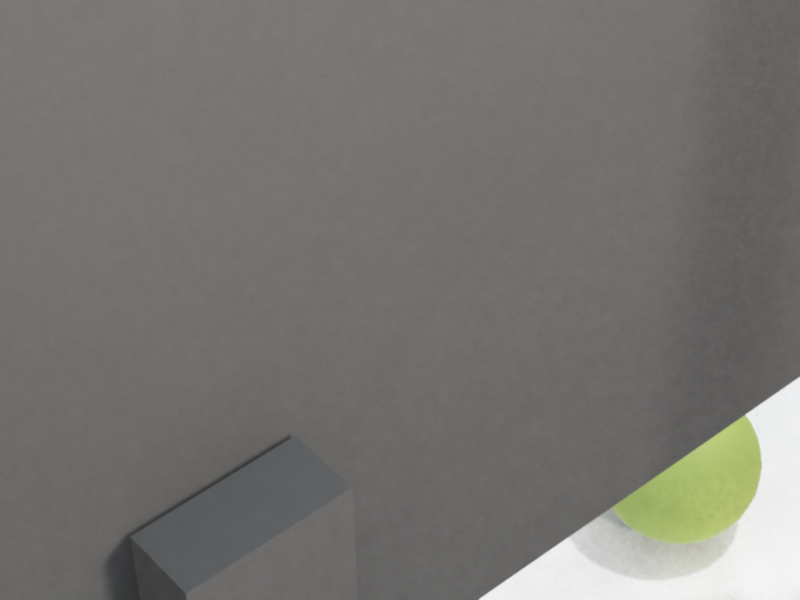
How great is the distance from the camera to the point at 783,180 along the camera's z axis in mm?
679

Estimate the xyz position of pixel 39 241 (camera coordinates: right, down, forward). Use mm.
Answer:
(-81, -13, 467)

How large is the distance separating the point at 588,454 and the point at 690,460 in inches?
7.00

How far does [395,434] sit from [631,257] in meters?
0.10

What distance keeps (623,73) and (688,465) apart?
309 millimetres

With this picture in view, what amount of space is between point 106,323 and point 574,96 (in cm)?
15.5

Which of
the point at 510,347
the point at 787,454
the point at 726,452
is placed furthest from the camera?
the point at 787,454

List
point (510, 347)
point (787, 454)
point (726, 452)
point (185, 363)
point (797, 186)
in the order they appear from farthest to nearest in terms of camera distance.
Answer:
1. point (787, 454)
2. point (726, 452)
3. point (797, 186)
4. point (510, 347)
5. point (185, 363)

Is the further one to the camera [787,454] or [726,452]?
[787,454]

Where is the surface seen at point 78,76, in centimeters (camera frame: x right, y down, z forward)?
(-6.9, -4.8, 44.8)

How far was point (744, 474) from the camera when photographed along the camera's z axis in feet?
2.85

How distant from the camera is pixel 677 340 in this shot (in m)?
0.69

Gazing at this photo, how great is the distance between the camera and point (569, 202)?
602mm

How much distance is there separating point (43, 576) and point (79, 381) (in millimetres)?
62

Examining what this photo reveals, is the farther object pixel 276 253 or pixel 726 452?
pixel 726 452

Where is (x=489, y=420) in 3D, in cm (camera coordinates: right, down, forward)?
(2.7, 3.7, 63.7)

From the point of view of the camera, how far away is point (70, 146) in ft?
1.50

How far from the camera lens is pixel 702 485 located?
2.819ft

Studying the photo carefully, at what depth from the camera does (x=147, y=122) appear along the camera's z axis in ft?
1.54

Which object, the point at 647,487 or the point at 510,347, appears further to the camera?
the point at 647,487

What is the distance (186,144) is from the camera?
0.48 meters

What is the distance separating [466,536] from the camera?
26.22 inches

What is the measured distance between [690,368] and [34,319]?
0.29 metres
